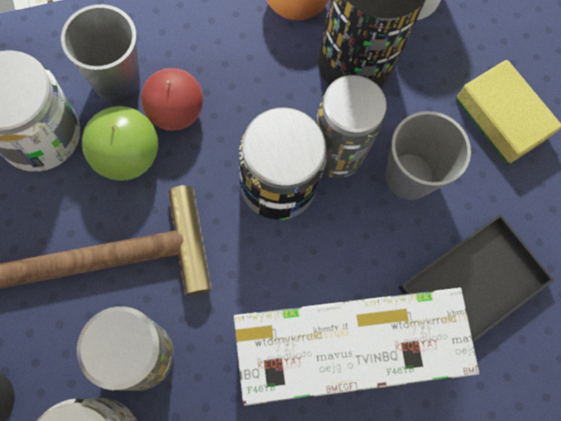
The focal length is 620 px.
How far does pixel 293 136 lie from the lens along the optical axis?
1.872 feet

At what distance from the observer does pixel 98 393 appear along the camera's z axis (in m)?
0.607

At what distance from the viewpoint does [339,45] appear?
633 mm

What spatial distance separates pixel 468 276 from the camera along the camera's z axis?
25.86 inches

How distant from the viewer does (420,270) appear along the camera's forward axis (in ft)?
2.134

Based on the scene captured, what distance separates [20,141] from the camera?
584 mm

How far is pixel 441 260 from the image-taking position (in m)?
0.660

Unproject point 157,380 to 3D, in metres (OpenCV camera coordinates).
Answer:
(-0.115, 0.159, 0.582)

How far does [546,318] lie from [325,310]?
345 millimetres

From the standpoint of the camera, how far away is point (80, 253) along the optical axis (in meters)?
0.619

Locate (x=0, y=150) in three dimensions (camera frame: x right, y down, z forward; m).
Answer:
(-0.278, -0.059, 0.614)

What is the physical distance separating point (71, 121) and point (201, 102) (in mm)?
136

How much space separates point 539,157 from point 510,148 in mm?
54

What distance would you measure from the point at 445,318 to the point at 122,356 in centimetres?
25.5

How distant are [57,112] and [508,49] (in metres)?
0.515

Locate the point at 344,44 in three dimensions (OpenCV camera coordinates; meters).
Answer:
(0.064, -0.167, 0.624)

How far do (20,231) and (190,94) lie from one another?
22.8 cm

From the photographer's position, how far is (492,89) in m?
0.685
